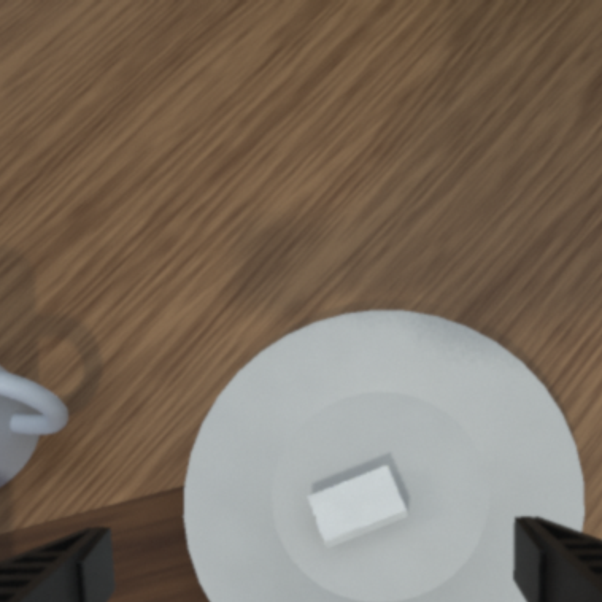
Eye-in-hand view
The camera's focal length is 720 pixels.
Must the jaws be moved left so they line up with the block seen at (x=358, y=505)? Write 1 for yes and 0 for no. 0
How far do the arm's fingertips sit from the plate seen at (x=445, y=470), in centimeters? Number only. 19.2
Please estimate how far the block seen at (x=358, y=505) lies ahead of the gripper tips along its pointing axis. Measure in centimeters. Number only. 16.4
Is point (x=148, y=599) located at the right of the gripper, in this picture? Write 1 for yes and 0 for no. 0
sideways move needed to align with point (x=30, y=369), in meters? left by 0.158
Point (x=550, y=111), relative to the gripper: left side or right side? right
